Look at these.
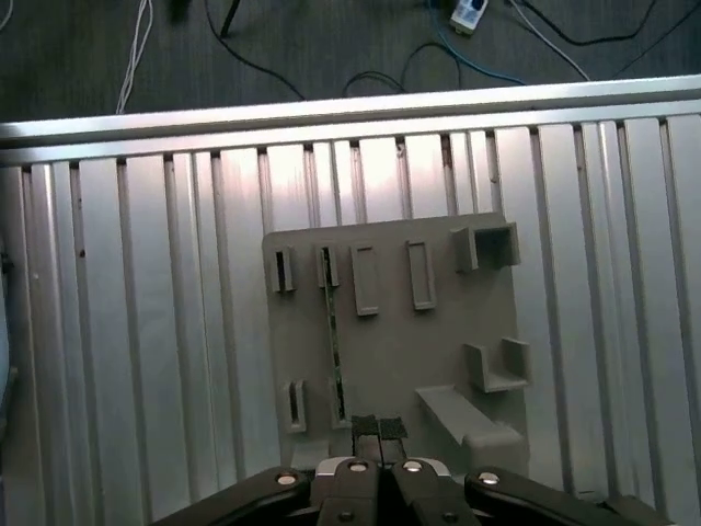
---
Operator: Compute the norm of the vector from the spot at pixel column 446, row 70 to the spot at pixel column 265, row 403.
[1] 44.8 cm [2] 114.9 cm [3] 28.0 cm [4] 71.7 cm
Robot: [2]
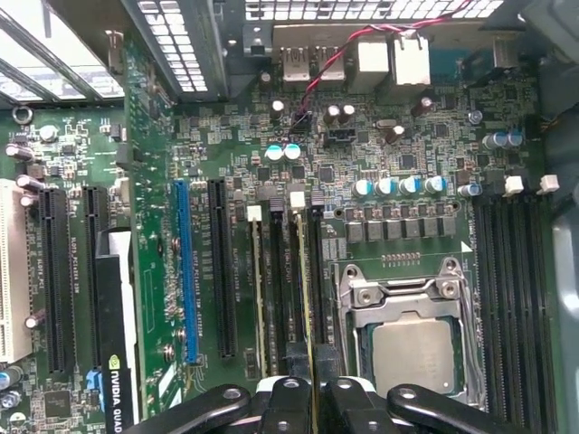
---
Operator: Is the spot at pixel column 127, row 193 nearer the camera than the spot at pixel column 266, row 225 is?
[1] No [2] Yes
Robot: [2]
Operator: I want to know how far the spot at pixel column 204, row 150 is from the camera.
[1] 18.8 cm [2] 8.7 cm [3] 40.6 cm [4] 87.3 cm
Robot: [1]
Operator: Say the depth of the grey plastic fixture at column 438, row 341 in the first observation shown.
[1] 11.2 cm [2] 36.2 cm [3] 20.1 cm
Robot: [2]
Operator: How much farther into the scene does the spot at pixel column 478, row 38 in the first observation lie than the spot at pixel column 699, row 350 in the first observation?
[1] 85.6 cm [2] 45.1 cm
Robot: [1]
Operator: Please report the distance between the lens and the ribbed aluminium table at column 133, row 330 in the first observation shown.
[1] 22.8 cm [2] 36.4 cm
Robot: [2]
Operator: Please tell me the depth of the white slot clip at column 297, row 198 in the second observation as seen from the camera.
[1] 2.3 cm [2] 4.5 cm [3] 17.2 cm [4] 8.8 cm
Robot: [3]
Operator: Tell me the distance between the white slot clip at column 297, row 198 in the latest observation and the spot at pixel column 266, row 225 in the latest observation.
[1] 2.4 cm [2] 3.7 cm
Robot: [1]
